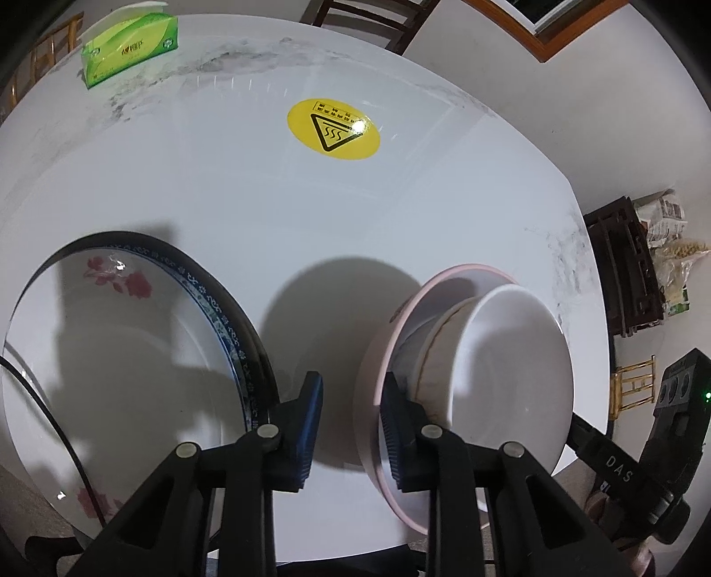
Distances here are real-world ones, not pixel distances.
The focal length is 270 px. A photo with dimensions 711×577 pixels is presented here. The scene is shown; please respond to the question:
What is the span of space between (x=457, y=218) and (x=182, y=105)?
0.307 m

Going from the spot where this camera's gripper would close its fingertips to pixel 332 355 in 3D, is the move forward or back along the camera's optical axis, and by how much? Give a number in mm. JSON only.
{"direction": "forward", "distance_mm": 47}

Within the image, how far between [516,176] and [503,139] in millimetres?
112

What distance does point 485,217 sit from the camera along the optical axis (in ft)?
0.930

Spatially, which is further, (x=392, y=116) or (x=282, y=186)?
(x=392, y=116)

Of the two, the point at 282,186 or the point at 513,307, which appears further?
the point at 282,186

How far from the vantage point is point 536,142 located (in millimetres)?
1004

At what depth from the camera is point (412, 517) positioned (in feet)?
0.288

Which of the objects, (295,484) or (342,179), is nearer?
(295,484)

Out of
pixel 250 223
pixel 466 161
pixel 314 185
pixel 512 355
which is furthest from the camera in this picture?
pixel 466 161

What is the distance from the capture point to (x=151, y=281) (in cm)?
11.2

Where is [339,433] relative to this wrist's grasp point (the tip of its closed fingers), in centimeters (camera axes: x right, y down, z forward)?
(-0.7, 4.9, 3.6)

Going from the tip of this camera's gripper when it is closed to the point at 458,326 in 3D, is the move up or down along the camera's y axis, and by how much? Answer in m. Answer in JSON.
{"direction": "up", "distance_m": 0.027}

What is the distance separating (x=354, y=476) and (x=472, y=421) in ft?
0.290

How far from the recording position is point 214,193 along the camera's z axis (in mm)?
170

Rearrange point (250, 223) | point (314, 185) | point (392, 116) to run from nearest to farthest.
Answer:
point (250, 223) → point (314, 185) → point (392, 116)

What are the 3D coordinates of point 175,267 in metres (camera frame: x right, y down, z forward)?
(-0.091, -0.020, 0.120)

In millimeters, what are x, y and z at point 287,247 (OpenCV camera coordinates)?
(-43, -41, 182)

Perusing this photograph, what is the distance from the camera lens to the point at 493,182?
12.49 inches

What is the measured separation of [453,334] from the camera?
104mm

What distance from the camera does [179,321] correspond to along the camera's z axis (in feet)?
0.426

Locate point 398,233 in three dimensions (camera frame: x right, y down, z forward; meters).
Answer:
(0.041, -0.062, 0.223)

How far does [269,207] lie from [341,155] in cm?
9.1

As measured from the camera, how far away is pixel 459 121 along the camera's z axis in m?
0.336

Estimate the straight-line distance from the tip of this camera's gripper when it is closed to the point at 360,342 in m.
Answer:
0.058

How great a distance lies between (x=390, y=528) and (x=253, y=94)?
41.6 cm

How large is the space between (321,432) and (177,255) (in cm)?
13.7
